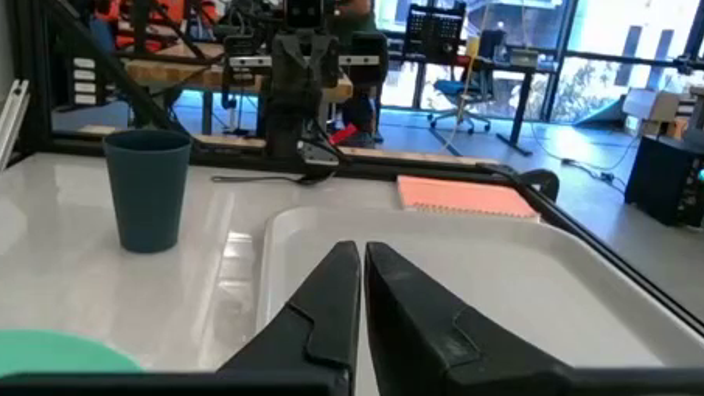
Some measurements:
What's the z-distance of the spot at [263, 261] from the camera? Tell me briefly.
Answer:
Roughly 0.455 m from the viewpoint.
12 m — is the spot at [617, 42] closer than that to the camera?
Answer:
yes
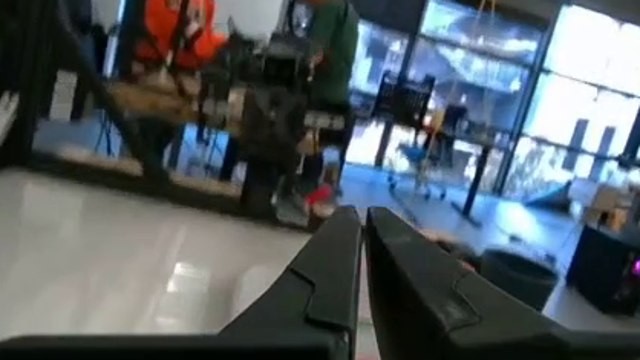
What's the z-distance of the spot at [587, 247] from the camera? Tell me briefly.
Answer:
Roughly 3.443 m from the viewpoint.
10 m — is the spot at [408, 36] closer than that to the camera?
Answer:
yes
